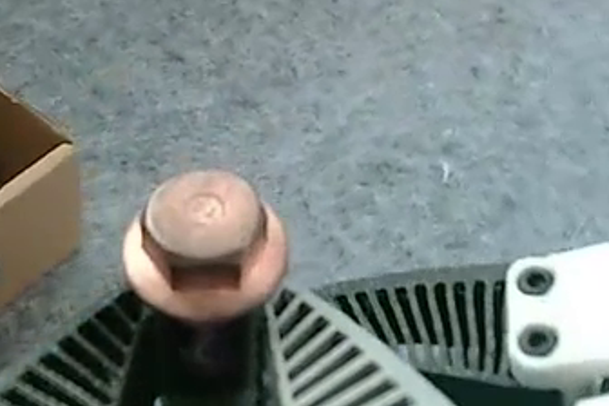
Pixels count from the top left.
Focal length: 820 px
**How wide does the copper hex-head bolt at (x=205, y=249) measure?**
Around 0.02 m across.

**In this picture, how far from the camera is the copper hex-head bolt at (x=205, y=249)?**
That's 0.10 m.

